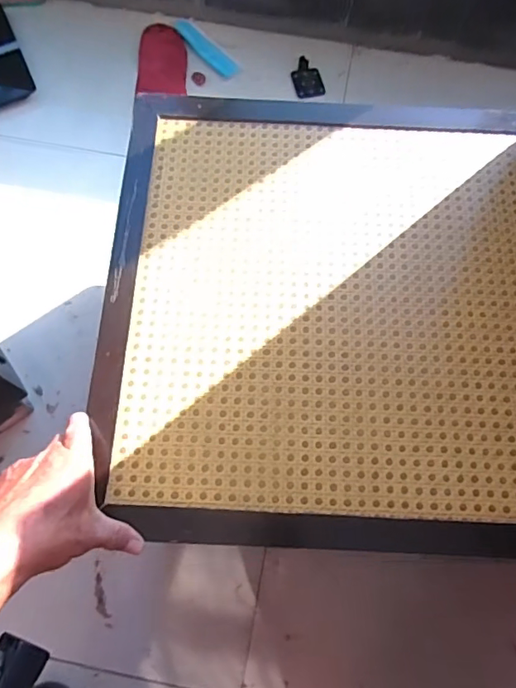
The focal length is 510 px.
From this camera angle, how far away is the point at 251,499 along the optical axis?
18.08 inches

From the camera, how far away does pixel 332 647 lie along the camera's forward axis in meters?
0.679

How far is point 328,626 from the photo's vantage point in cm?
68.5

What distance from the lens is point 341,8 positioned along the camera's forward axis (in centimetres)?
94.4

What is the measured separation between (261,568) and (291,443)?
1.053 ft

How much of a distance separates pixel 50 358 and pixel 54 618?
0.369 m

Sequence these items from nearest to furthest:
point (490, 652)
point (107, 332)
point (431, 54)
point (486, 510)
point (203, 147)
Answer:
point (486, 510) → point (107, 332) → point (203, 147) → point (490, 652) → point (431, 54)

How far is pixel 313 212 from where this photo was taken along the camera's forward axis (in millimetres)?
556

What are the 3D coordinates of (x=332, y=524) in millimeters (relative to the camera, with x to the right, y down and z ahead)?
(105, 255, 717)

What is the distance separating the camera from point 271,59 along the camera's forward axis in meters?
0.992

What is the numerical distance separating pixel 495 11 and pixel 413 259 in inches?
26.51

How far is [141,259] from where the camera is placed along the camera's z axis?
1.761ft

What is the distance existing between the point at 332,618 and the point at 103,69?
104.1 centimetres

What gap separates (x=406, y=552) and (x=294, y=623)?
0.596 feet

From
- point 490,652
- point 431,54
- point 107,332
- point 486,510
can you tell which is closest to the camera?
point 486,510

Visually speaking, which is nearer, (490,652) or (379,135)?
(379,135)

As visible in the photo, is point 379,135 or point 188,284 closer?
point 188,284

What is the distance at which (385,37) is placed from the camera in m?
0.982

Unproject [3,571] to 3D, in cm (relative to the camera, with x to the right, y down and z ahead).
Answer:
(-17.0, 15.2, 33.8)

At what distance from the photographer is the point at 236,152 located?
1.920ft

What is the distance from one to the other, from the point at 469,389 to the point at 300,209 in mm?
258

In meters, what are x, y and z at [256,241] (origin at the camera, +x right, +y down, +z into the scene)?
(-0.001, -0.111, 0.548)

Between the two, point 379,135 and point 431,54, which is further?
point 431,54
